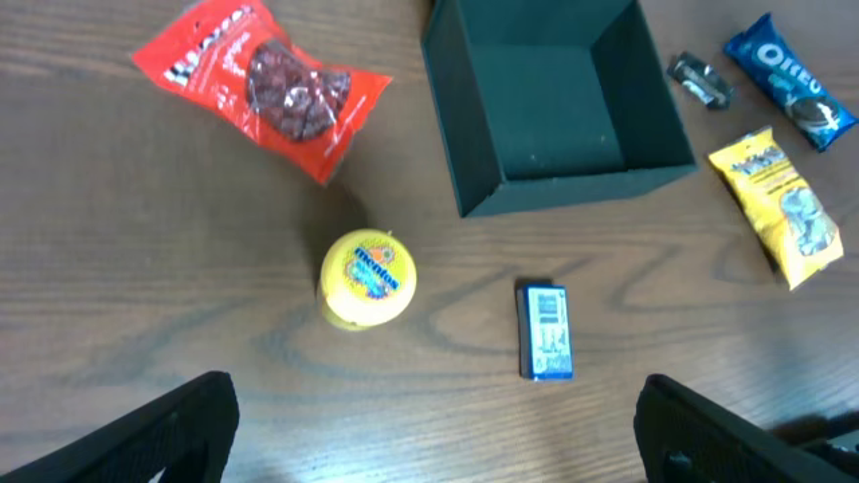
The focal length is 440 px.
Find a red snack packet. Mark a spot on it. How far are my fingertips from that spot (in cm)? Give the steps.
Where the fingertips would meet: at (428, 396), depth ≈ 9.5 cm
Red snack packet: at (222, 59), depth ≈ 32.5 cm
Forward = object depth - fingertip depth = 32.5 - 9.5 = 23.0 cm
Right of the fingertips ≈ -15.7 cm
Down from the fingertips ≈ -17.1 cm
Total distance = sqrt(forward^2 + right^2 + down^2) = sqrt(23.0^2 + (-15.7)^2 + (-17.1)^2) = 32.7 cm
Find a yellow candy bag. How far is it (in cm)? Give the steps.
Position in the image: (795, 227)
Edge pixels: (740, 140), (820, 269)
Size in pixels = sqrt((820 - 740)^2 + (269 - 140)^2) = 152 px
Real size ≈ 16.6 cm
Distance from the camera = focal length * real size / size in pixels = 440 * 16.6 / 152 = 48.1 cm
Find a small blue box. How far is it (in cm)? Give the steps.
Position in the image: (541, 299)
Edge pixels: (542, 285), (548, 380)
Size in pixels = sqrt((548 - 542)^2 + (380 - 285)^2) = 95 px
Real size ≈ 7.6 cm
Distance from the camera = focal length * real size / size in pixels = 440 * 7.6 / 95 = 35.2 cm
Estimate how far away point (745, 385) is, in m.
0.43
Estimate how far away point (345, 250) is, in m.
0.25
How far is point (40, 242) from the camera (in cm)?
28.7
